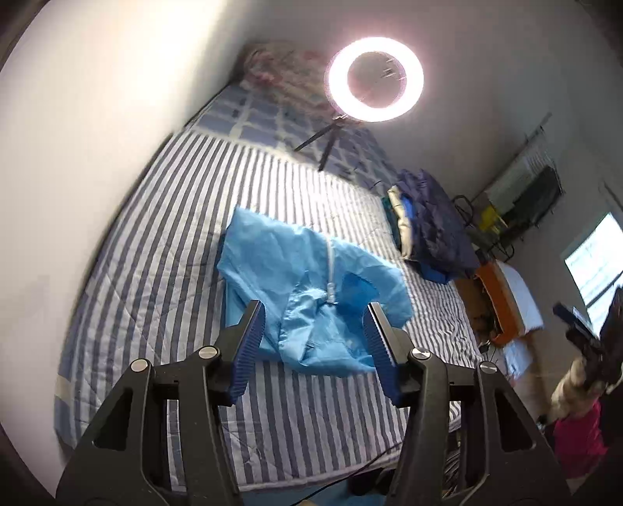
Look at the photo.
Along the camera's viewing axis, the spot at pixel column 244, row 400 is 26.4 cm out.
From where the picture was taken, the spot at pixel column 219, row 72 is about 66.5 cm away.
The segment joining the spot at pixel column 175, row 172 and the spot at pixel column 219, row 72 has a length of 54.1 cm.
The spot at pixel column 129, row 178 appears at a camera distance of 34.5 cm.
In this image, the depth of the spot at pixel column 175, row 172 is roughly 44.0 cm.
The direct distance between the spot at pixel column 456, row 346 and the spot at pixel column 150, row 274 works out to 72.2 cm.
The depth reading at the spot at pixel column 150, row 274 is 29.9 cm.
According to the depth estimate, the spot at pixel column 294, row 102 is 105.1 cm from the camera.
